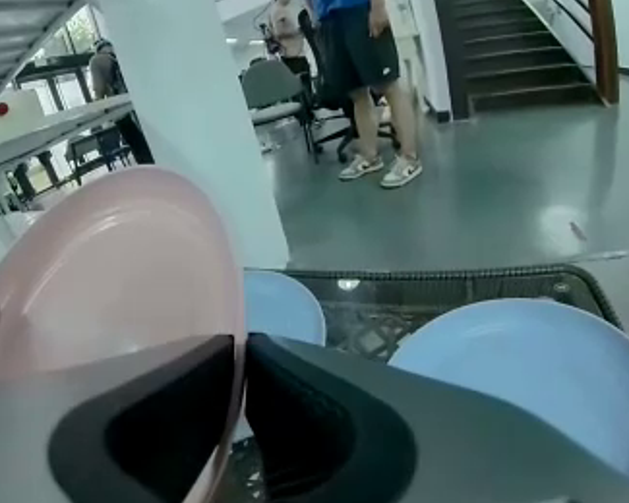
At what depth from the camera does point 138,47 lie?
50.1 centimetres

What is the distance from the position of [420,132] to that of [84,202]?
2.276m

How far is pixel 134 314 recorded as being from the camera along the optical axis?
15.1cm

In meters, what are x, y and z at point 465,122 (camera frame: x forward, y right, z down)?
(2.030, 1.186, -0.914)

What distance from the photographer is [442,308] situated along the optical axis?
364 mm

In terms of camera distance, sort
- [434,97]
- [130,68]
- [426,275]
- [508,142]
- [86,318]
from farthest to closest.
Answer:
1. [434,97]
2. [508,142]
3. [130,68]
4. [426,275]
5. [86,318]

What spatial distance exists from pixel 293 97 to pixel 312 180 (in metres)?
0.640

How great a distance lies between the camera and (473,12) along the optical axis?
2402mm

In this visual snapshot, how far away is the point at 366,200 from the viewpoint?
143.2cm

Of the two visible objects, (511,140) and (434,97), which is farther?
(434,97)

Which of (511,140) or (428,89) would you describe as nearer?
(511,140)

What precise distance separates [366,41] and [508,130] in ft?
4.086

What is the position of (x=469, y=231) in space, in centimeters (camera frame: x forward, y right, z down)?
(108.5, 58.6, -5.9)

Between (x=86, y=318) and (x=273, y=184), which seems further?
(x=273, y=184)

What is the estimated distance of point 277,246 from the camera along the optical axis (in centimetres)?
102.0

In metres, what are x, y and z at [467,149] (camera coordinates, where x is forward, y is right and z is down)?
(1.646, 0.940, -0.566)

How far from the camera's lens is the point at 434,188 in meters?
1.377

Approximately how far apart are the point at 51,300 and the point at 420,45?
2.855 metres

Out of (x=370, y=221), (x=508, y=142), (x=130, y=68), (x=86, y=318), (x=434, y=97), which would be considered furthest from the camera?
(x=434, y=97)

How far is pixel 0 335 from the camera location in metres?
0.139

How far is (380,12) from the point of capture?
38.25 inches

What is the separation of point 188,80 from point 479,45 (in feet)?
9.606

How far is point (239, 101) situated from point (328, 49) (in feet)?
2.440
